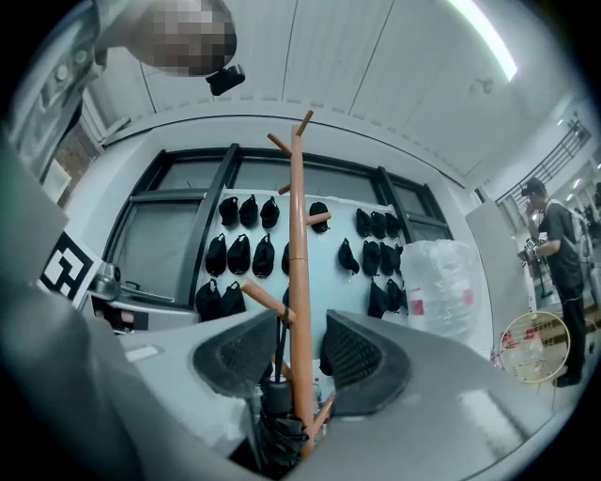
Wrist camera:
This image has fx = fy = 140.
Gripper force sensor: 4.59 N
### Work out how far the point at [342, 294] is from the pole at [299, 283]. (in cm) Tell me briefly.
Straight line: 77.7 cm.

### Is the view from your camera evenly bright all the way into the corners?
No, the corners are dark because of the round fisheye view.

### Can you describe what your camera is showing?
A wide fisheye view shows dark gripper fingers near an orange-brown stand with pegs and a folded black umbrella hanging from it, with rows of black items on the wall behind and a person standing off to the right.

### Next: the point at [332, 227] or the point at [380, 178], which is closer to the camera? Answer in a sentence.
The point at [332, 227] is nearer.

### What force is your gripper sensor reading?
My gripper force sensor reads 4.59 N.

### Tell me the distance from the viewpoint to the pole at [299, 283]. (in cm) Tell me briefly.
20.7 cm.

